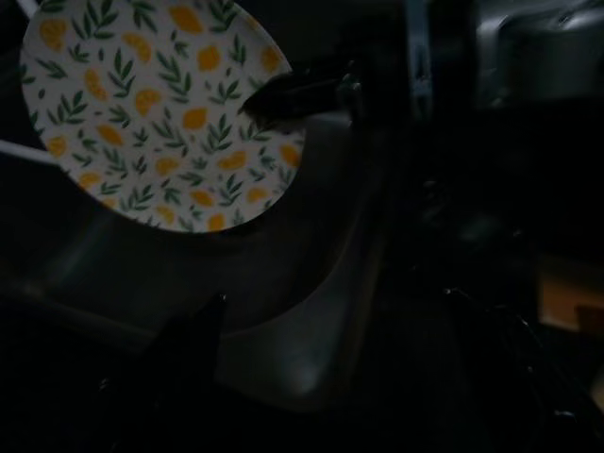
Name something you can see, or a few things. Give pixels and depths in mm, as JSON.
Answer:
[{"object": "plate", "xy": [160, 112], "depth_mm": 249}]

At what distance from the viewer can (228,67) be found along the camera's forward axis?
225mm

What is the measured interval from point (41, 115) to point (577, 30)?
0.293 meters

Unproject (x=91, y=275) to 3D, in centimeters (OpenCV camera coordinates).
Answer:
(-22.6, 5.3, 40.4)

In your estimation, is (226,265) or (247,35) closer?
(247,35)

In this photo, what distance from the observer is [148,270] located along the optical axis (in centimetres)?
41.5

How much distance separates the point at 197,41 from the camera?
8.53 inches

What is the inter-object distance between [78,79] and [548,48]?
255mm

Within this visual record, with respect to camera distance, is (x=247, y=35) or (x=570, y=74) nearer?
(x=570, y=74)

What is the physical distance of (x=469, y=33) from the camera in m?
0.164

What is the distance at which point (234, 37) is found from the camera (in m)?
0.212

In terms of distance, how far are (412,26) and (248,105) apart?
108 mm

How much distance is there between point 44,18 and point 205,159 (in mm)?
116

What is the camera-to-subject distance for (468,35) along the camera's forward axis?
16.5 cm

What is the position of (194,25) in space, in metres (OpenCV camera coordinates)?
(-0.061, -0.111, 0.211)

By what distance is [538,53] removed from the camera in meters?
0.159

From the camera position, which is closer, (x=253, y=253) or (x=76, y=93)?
(x=76, y=93)

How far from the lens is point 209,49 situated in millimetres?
219
